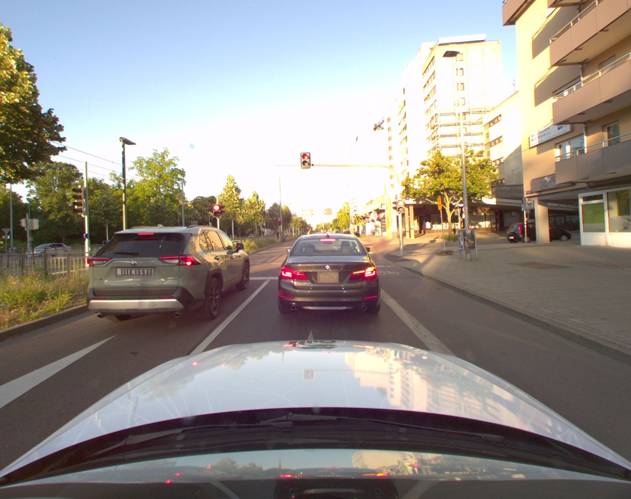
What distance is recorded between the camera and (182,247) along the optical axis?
4.47 m

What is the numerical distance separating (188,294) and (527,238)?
23.2 metres

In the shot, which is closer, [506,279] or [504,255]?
[506,279]

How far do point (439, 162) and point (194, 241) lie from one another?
3126 cm

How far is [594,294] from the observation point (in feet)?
19.0

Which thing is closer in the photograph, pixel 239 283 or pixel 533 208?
pixel 239 283

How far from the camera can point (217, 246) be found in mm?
5860

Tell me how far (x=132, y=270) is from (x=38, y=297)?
11.4 ft

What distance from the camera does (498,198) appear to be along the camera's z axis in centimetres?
3619

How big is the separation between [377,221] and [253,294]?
2264 inches

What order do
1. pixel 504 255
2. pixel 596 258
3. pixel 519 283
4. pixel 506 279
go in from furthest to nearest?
pixel 504 255
pixel 596 258
pixel 506 279
pixel 519 283

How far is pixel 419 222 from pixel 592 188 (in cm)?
3751

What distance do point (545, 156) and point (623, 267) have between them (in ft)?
35.5

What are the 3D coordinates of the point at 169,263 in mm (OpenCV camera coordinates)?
(-2197, 202, 4346)

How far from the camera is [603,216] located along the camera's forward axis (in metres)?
13.8

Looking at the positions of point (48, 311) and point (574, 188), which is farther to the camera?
point (574, 188)

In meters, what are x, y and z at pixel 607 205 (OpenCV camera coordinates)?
(13.16, -2.00, 13.50)

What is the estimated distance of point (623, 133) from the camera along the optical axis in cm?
1223

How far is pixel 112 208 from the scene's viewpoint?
26.4 metres

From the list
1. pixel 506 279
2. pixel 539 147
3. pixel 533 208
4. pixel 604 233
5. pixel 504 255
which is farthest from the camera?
pixel 533 208

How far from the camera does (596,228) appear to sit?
14.1 meters

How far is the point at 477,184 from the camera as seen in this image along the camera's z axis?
99.0 feet

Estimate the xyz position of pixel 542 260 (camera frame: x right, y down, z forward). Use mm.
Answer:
(7925, 363, 10540)
